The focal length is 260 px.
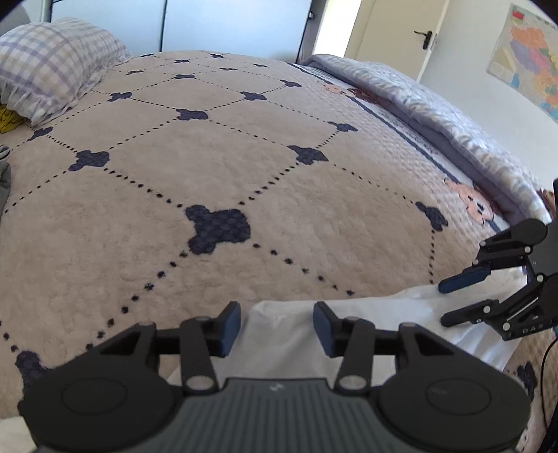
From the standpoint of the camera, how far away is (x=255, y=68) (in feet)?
2.497

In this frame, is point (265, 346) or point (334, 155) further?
point (334, 155)

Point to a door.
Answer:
[394,31]

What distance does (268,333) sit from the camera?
0.160 metres

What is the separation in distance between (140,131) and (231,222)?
25.3cm

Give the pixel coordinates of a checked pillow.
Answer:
(52, 62)

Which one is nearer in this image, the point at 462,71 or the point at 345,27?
the point at 462,71

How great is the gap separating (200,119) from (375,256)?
0.357 metres

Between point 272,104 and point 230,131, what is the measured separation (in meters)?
0.205

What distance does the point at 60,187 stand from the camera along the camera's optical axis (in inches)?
8.97

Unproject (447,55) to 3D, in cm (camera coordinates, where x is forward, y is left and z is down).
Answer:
(127.0, -132.9, -147.6)

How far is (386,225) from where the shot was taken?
296 mm

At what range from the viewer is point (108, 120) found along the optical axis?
0.357 m

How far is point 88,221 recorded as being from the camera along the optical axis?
0.208m

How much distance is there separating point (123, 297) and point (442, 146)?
2.495ft

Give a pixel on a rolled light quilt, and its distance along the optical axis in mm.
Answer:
(435, 115), 563 mm

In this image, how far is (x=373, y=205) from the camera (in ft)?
1.048

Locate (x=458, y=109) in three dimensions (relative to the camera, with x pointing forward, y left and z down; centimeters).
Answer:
(86.3, -84.3, -62.7)

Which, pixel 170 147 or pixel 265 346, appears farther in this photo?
pixel 170 147

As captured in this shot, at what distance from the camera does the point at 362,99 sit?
757mm
